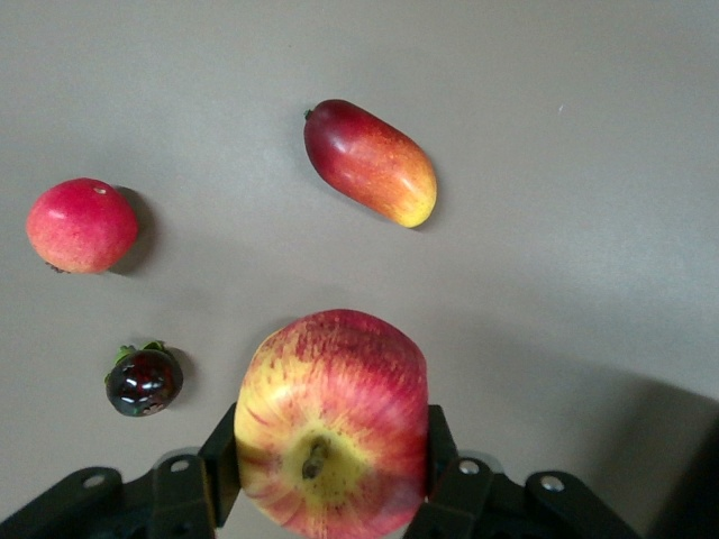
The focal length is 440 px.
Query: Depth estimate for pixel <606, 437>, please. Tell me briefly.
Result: In this image, the depth of pixel <606, 437> is roughly 0.385 m.
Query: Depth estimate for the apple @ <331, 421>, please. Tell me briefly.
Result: In this image, the depth of the apple @ <331, 421> is roughly 0.128 m.
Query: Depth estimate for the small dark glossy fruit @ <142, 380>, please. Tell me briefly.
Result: In this image, the depth of the small dark glossy fruit @ <142, 380> is roughly 0.368 m.
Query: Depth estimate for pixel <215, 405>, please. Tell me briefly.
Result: In this image, the depth of pixel <215, 405> is roughly 0.416 m.
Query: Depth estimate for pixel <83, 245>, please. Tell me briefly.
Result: In this image, the depth of pixel <83, 245> is roughly 0.340 m.
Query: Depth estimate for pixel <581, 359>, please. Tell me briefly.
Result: In this image, the depth of pixel <581, 359> is roughly 0.378 m.
